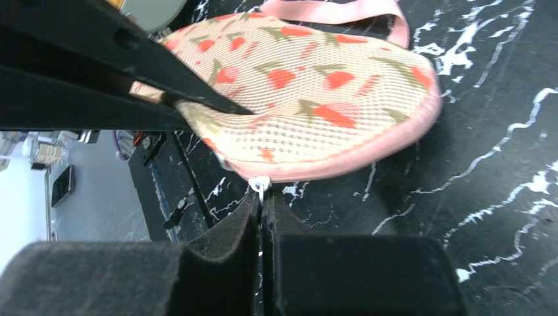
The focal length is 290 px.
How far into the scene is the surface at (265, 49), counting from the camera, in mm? 223
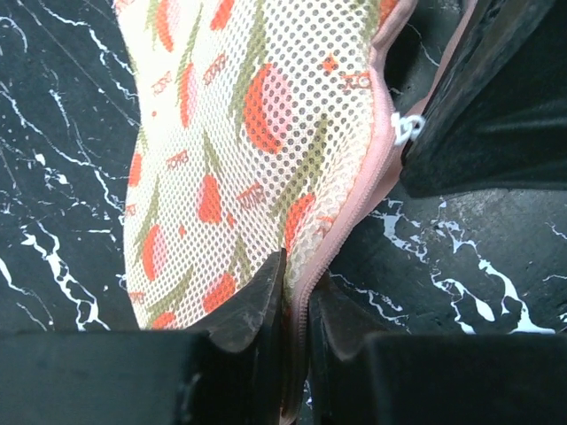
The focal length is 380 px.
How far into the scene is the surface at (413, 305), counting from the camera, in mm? 222
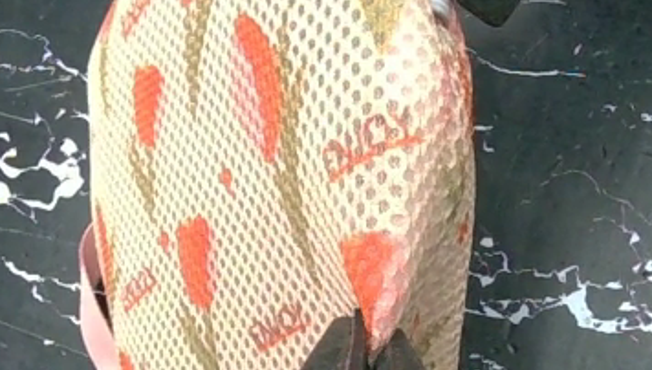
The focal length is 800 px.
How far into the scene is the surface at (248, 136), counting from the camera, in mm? 157
